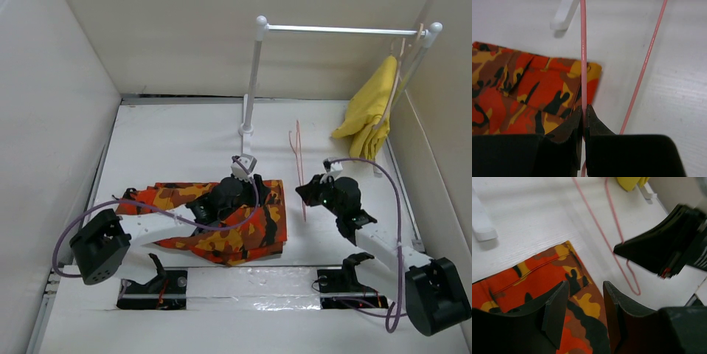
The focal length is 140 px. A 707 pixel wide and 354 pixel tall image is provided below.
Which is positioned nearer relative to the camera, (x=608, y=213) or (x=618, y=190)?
(x=608, y=213)

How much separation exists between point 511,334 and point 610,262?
317mm

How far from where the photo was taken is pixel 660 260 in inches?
8.83

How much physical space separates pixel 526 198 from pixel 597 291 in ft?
0.84

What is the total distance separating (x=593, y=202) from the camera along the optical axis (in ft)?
1.30

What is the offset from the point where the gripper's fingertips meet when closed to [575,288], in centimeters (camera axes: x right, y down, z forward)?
(-2.3, 2.1, 11.4)

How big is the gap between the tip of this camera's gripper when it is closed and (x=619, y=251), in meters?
0.12

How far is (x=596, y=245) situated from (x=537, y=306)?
11.40 inches

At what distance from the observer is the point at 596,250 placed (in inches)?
13.84

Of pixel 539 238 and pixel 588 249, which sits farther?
pixel 588 249

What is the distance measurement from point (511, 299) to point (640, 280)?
0.978 ft

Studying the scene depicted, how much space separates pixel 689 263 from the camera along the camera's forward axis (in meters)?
0.21

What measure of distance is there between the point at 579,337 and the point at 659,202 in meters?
0.55

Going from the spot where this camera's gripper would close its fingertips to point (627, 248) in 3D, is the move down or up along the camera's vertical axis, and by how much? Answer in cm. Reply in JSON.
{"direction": "up", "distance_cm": 4.8}

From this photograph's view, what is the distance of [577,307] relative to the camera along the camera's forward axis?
25.8 centimetres

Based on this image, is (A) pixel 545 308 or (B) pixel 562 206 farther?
(B) pixel 562 206

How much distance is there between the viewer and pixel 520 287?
0.24 meters

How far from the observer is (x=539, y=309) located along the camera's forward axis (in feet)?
0.24

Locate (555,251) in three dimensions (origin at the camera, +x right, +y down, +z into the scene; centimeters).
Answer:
(-6.7, -3.1, 27.1)

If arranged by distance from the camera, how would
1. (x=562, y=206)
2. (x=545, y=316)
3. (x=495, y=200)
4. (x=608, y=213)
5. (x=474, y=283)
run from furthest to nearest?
(x=608, y=213), (x=562, y=206), (x=495, y=200), (x=474, y=283), (x=545, y=316)

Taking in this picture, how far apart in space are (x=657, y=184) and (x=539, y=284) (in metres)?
0.59

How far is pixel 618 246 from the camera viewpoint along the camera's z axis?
249mm

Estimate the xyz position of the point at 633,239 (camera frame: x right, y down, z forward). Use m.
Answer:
(0.071, -0.045, 0.236)

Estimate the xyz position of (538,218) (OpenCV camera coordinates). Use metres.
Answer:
(-0.115, -0.109, 0.316)

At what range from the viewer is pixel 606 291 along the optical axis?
0.418 ft

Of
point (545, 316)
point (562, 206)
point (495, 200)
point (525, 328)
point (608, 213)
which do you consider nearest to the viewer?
point (525, 328)

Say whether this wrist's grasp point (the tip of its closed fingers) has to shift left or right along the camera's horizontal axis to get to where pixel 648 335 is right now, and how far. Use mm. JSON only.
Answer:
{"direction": "right", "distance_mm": 24}
